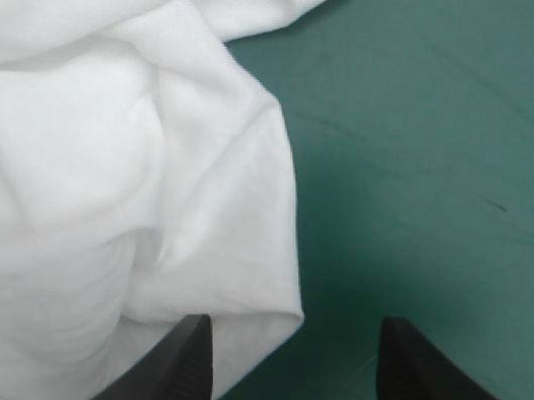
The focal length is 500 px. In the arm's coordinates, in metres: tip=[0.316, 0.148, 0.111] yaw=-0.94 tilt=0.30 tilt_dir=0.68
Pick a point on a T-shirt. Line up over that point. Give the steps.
T-shirt: pixel (169, 183)
Spot straight below the gripper: (294, 330)
Offset right in the picture ≈ -0.036 m
Offset up in the picture ≈ 0.040 m
Picture right, in the arm's axes = (cos(yaw), sin(yaw)) = (cos(-0.94), sin(-0.94)) = (0.590, -0.808)
Picture up, in the arm's axes = (-sin(yaw), cos(yaw)) = (0.808, 0.590)
Move = offset right * picture right + offset up * picture up = -0.036 * (0.590, -0.808) + 0.040 * (0.808, 0.590) = (0.011, 0.053) m
Target = tip + move = (0.316, 0.148) + (0.011, 0.053) = (0.327, 0.201) m
Distance to move = sqrt(0.011^2 + 0.053^2) = 0.054 m
Lined up before moving (within 0.02 m)? 0.054 >= 0.02, so no
